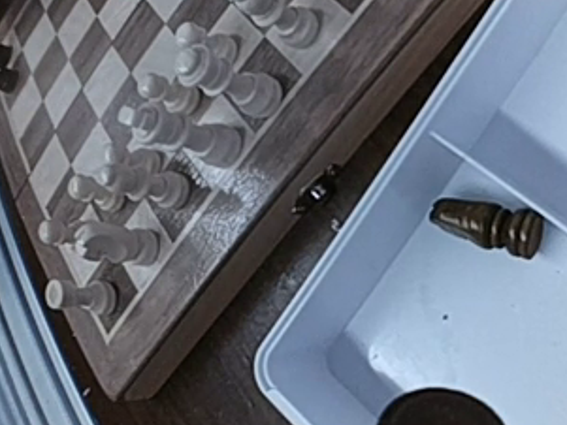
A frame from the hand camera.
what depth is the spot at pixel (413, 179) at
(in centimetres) The camera is 20.8 cm from the spot at pixel (413, 179).
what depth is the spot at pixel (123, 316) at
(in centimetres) The camera is 29.1 cm from the spot at pixel (123, 316).
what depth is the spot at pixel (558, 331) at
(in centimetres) The camera is 19.4 cm from the spot at pixel (558, 331).
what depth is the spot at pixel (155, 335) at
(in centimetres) The camera is 27.7 cm from the spot at pixel (155, 335).
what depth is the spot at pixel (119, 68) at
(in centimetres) The camera is 31.8 cm from the spot at pixel (119, 68).
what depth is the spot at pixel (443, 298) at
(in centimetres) The camera is 22.0 cm from the spot at pixel (443, 298).
